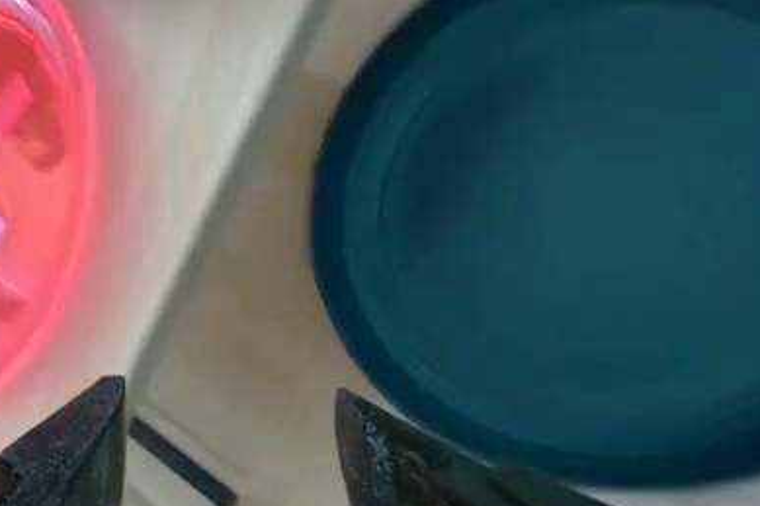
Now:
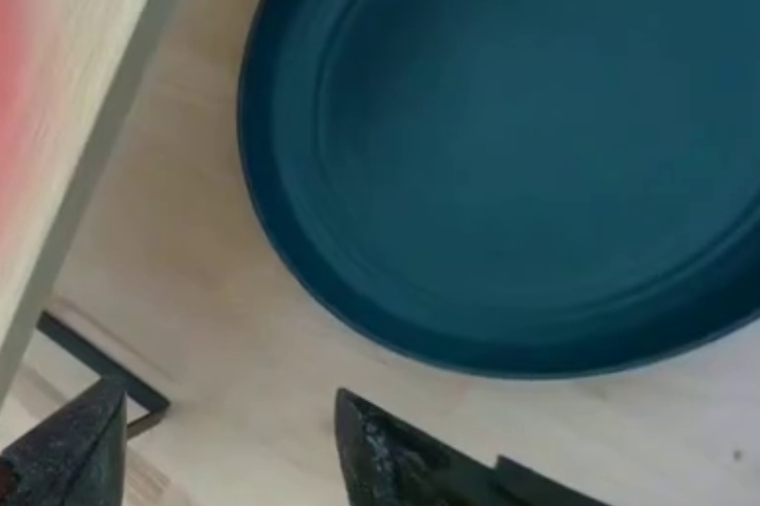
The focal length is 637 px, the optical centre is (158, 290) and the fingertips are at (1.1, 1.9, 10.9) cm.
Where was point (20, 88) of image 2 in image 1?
[124, 208]
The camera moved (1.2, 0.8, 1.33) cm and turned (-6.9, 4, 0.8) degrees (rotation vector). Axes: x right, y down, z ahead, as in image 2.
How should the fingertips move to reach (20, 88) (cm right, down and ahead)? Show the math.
Match in image 1: (124, 208)
Lens distortion: small
Without the rotation = (124, 208) rotated by (6.9, -4, -0.8) degrees = (76, 128)
Shift in x = 76 - 20 = 56 px
Pixels from centre = 76 - 158 = -82 px
Depth = (focal length * move right - pixels from centre * move ahead) / shift = (637 * 1.2 - (-82) * 1.33) / 56 = (764.4 - (-109.06)) / 56 = 873.46 / 56 = 15.6 cm
Right of the camera = (x - centre x) * depth / focal length = (20 - 158) * 15.6 / 637 = -3.4 cm
Down from the camera = (y - centre y) * depth / focal length = (88 - 290) * 15.6 / 637 = -4.9 cm
From the fingertips = (right, down, depth) - fingertips = (-3.4, -4.9, 15.6) - (1.1, 1.9, 10.9) = (-4.5, -6.8, 4.7) cm
Would the fingertips close on that exact spot? no
